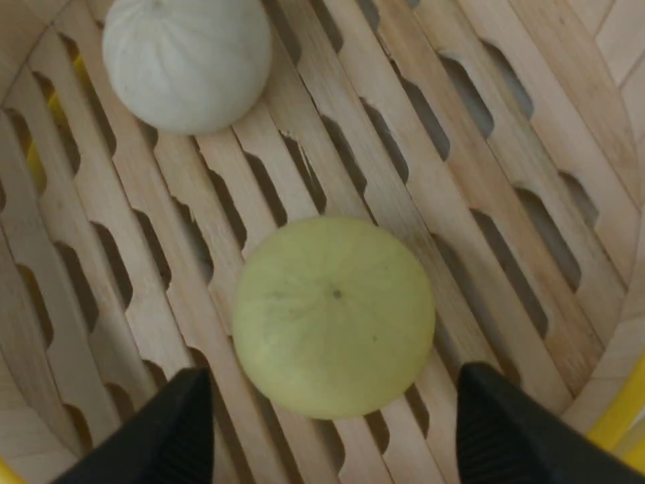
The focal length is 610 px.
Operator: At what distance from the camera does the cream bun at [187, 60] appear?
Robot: approximately 17.9cm
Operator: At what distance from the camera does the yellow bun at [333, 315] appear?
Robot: approximately 15.6cm
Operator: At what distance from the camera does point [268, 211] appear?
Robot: approximately 20.0cm
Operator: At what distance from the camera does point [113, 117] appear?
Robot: approximately 21.3cm
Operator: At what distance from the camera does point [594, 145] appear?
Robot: approximately 18.6cm
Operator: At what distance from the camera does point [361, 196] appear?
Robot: approximately 19.9cm
